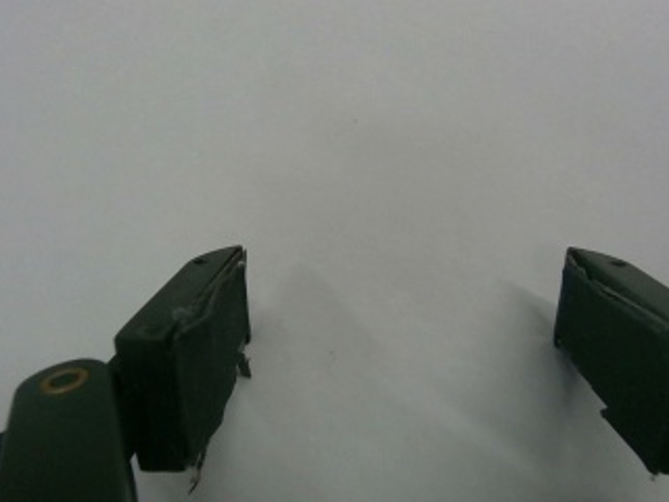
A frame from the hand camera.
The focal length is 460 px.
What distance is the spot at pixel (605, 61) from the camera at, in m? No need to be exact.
Approximately 0.15 metres.
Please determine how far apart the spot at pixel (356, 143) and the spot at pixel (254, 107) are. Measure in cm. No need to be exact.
About 4 centimetres apart.
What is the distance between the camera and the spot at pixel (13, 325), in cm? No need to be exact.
11 centimetres, roughly.
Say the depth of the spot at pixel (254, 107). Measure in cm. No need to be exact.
Depth: 14 centimetres.
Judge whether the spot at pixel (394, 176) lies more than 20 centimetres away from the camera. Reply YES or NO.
NO
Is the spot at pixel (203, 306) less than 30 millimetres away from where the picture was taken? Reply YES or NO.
NO
